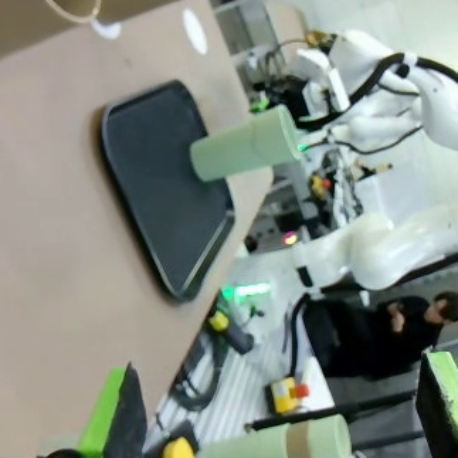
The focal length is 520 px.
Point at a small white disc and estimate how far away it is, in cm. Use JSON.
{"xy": [196, 30], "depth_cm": 103.2}
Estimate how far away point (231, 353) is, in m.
1.09
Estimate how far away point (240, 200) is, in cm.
99.0
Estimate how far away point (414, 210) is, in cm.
267.5
